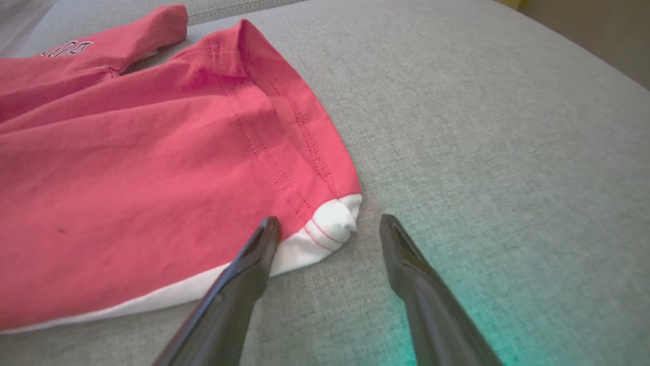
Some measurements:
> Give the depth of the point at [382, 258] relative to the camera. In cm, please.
around 9.7 cm
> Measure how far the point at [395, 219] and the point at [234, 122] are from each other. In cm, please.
around 8.4 cm
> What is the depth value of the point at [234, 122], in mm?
around 115 mm
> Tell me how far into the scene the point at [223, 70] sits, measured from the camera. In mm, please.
around 133 mm
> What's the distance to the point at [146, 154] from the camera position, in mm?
around 114 mm
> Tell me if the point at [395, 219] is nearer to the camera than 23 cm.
yes
